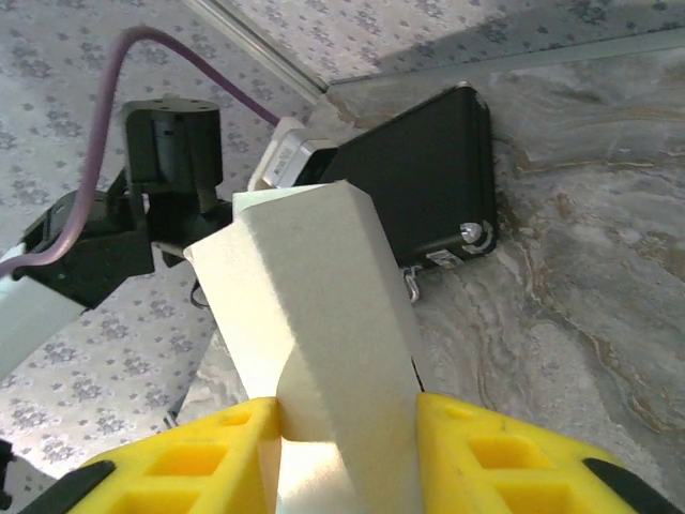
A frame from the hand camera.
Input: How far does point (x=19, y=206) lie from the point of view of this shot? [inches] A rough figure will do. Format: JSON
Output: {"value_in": 24}
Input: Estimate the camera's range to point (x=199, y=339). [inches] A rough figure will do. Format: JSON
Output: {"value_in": 33}
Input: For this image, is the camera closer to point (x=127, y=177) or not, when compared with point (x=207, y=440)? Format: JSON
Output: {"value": false}
